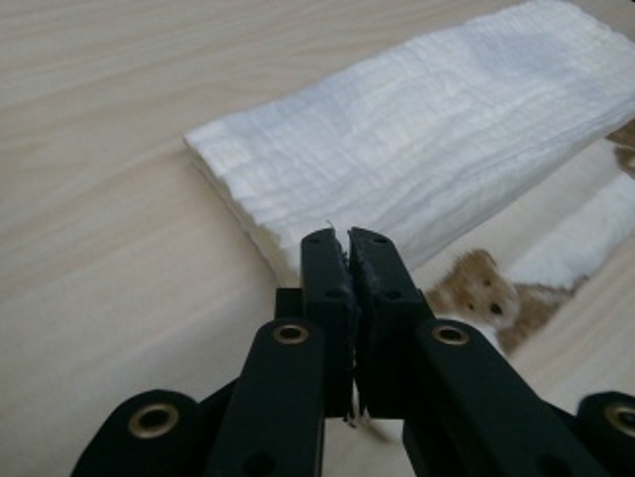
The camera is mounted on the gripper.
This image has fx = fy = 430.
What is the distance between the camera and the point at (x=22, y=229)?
167 millimetres
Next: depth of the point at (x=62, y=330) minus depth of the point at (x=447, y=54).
-107 millimetres
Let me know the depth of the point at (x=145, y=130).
204 millimetres
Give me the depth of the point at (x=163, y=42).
245 millimetres
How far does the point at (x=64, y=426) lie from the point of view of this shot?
130 millimetres
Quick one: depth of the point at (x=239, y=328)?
155 millimetres
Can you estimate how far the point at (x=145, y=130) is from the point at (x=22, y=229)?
70 millimetres
